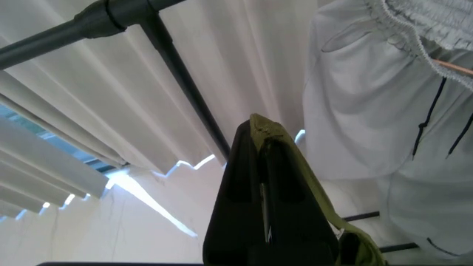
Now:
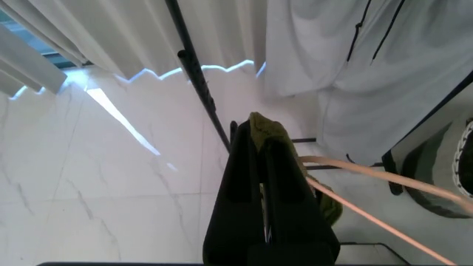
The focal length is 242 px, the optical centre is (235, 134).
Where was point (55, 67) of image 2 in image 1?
[97, 172]
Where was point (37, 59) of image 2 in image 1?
[82, 169]
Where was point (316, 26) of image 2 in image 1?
[362, 119]
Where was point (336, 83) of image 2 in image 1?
[400, 172]
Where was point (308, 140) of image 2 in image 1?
[367, 215]
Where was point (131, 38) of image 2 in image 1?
[165, 137]
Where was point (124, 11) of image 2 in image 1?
[158, 116]
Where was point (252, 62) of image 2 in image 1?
hidden
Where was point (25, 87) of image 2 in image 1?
[72, 195]
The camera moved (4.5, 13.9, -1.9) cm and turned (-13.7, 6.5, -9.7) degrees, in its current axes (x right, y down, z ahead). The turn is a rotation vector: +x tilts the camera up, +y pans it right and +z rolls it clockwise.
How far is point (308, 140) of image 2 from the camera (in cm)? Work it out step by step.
In image 1: (367, 215)
Lens distortion: small
Corrected for the turn = (367, 215) rotated by (13.7, -6.5, 9.7) degrees = (318, 169)
Parallax in y = 169 − 140 = 29 px
Pixels from centre = 169 − 134 = 35 px
Depth = (focal length × move down − pixels from centre × move ahead) / parallax = (242 × 13.9 − 35 × (-1.9)) / 29 = (3363.8 − (-66.5)) / 29 = 3430.3 / 29 = 118.3 cm
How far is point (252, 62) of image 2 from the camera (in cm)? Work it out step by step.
In image 1: hidden, so can't triangulate
Depth by eye ≈ 140.5 cm
